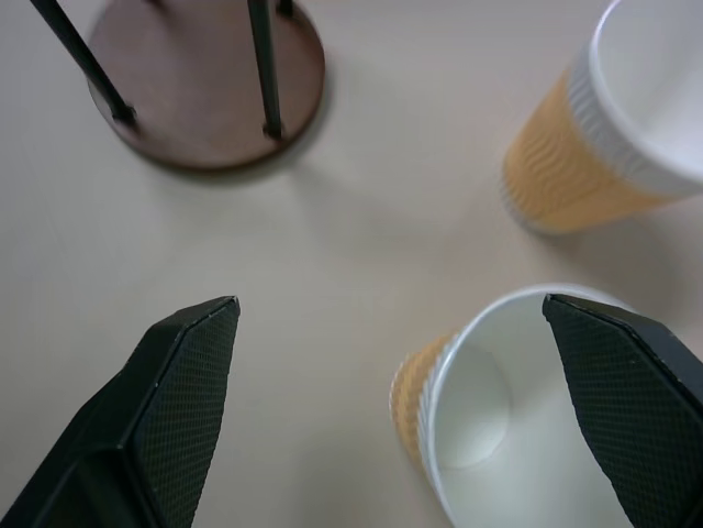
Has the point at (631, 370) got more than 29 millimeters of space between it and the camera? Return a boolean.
True

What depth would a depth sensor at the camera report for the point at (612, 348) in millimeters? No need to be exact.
76

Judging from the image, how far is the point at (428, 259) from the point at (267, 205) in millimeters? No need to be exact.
78

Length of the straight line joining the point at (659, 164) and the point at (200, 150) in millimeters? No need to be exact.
172

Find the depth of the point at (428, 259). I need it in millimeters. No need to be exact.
201

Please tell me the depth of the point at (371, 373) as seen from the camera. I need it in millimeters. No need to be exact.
182

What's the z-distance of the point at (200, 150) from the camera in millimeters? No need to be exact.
191

